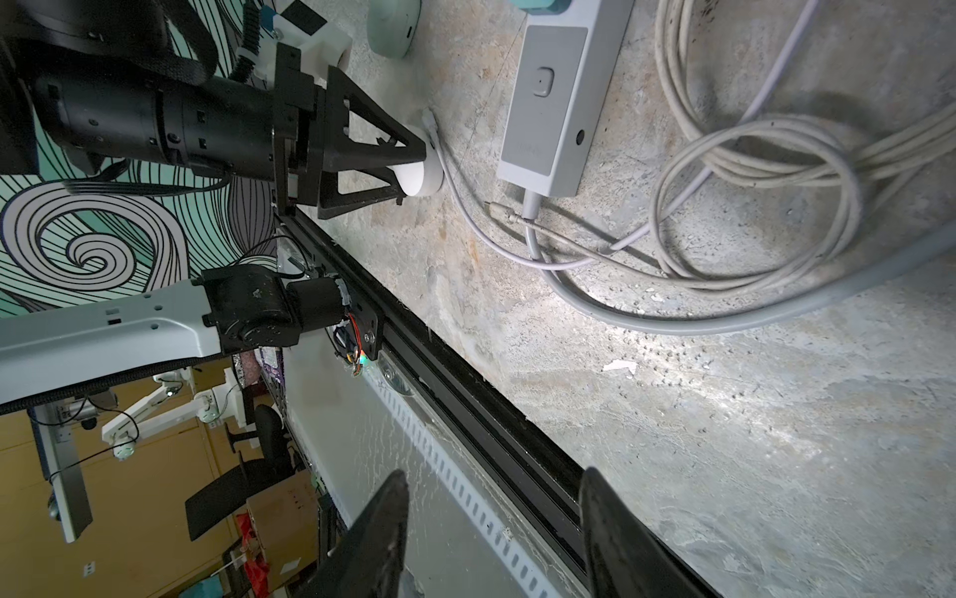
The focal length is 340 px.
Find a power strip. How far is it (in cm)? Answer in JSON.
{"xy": [572, 42], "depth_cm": 16.7}
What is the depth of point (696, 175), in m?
0.165
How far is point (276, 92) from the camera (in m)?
0.201
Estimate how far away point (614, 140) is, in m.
0.192
